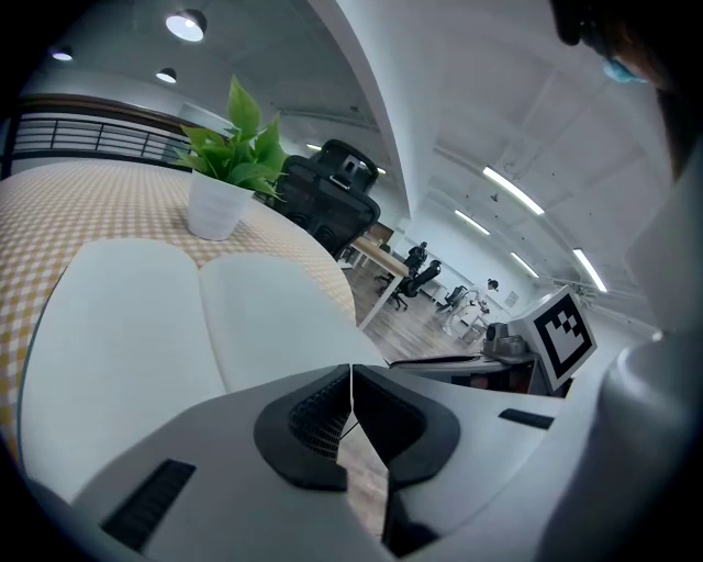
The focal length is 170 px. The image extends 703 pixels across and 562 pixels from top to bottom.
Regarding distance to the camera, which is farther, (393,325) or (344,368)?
(393,325)

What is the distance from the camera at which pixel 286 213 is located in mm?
769

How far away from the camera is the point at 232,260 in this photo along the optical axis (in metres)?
0.213

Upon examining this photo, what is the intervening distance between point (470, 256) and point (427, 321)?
314.4cm

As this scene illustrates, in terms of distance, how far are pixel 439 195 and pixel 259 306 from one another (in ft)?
19.706

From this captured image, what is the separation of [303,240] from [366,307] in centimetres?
185.7

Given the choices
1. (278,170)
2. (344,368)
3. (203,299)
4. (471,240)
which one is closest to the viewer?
(344,368)

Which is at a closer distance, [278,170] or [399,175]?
[278,170]

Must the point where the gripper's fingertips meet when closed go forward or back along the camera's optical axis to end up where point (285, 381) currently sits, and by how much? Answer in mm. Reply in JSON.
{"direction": "back", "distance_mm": 37}

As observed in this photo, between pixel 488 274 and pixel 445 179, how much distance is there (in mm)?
3360

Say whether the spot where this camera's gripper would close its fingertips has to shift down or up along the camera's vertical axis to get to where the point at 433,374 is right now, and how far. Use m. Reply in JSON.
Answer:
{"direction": "down", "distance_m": 0.027}

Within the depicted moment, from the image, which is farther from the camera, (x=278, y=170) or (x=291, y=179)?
(x=291, y=179)

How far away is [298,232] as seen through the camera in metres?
0.560

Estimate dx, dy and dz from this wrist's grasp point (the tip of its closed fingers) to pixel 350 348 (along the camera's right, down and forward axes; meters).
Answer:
(-0.007, 0.034, 0.101)

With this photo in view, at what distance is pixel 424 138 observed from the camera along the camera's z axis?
2.352m

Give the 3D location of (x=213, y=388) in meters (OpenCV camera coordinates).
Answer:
(-0.089, 0.069, 0.079)

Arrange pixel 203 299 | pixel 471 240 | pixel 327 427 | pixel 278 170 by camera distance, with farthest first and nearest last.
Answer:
pixel 471 240, pixel 278 170, pixel 203 299, pixel 327 427

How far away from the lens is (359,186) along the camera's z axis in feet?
2.402

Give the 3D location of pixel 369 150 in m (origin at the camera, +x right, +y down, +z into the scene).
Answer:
(0.597, -4.054, 4.289)

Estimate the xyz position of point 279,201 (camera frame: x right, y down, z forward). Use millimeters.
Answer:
(-341, -393, 720)

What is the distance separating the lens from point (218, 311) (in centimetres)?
13.5

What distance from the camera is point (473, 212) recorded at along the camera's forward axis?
14.113 ft

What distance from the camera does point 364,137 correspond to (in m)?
3.781

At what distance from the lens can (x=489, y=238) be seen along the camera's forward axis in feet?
14.296

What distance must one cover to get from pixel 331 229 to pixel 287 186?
0.994 ft

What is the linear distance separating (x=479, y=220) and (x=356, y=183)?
5622mm

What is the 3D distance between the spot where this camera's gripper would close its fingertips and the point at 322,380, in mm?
38
